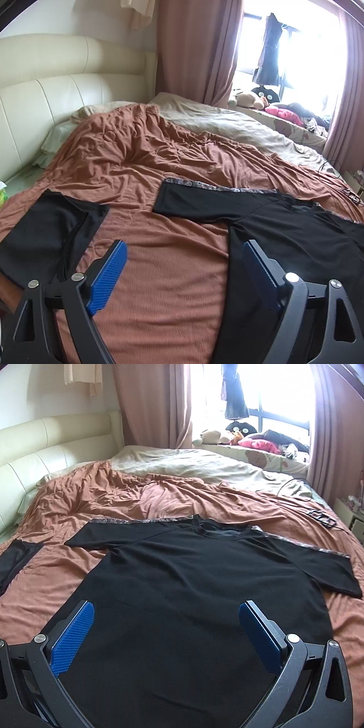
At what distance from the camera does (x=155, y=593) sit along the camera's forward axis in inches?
13.81

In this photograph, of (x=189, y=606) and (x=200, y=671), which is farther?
(x=189, y=606)

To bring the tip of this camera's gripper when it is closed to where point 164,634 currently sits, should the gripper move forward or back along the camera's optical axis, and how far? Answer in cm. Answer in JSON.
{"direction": "forward", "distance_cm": 14.7}

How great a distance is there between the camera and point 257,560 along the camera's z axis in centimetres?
43.6

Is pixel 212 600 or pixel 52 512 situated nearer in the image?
pixel 212 600

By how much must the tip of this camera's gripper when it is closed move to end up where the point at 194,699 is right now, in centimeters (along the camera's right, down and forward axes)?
(3.4, 17.5, 5.3)

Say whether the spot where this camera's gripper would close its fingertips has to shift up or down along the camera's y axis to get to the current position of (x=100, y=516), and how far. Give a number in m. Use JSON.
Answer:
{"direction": "up", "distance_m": 0.165}

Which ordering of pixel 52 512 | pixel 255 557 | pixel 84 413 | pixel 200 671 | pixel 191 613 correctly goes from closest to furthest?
pixel 200 671 → pixel 191 613 → pixel 255 557 → pixel 52 512 → pixel 84 413

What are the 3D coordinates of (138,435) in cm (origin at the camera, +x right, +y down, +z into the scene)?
(-37.7, -102.5, 138.9)

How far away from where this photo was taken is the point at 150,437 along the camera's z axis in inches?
54.18

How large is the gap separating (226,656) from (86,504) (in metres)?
0.843

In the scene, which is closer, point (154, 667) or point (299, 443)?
point (154, 667)

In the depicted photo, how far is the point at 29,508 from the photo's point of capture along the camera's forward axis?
679 mm

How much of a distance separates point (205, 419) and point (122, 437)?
812mm

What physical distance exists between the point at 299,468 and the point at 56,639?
1755 millimetres

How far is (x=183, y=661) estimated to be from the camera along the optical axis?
234 mm

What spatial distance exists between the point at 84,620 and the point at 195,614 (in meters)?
0.245

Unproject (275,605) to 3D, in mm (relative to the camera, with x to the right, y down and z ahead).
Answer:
(196, 118, 317)

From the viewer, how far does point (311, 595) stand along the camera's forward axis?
32.2 centimetres

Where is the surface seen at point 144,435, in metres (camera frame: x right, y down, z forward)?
(-0.323, -1.013, 1.383)

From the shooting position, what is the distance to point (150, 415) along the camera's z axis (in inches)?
49.40

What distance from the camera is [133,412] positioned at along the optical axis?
1269mm

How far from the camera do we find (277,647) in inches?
2.66

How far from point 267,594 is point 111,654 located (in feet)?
1.064

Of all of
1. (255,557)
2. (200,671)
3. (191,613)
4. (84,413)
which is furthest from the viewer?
(84,413)

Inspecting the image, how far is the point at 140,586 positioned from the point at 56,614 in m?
0.197

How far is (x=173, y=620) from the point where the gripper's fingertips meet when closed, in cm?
19.5
